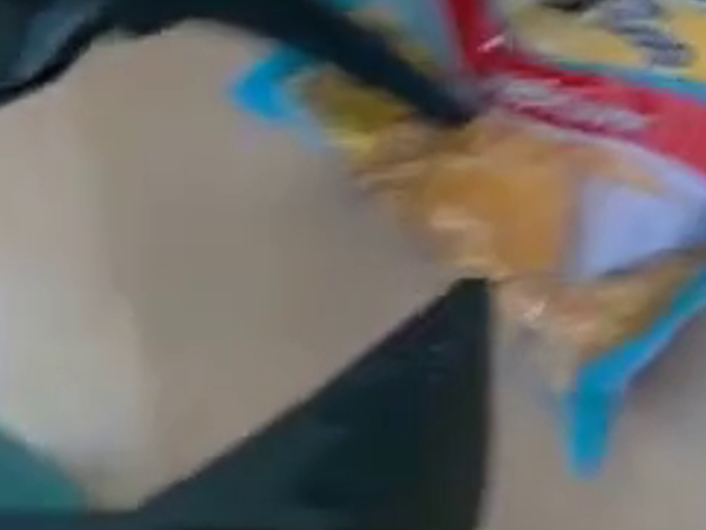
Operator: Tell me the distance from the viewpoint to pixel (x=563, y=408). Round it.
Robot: Roughly 21 centimetres
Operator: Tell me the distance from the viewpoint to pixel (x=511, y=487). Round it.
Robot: Roughly 21 centimetres
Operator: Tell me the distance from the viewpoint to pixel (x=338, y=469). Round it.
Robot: Roughly 7 centimetres
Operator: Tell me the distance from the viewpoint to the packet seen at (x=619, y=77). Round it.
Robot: Roughly 21 centimetres
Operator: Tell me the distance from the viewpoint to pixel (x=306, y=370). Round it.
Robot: Roughly 25 centimetres
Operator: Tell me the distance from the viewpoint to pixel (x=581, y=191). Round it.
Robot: Roughly 20 centimetres
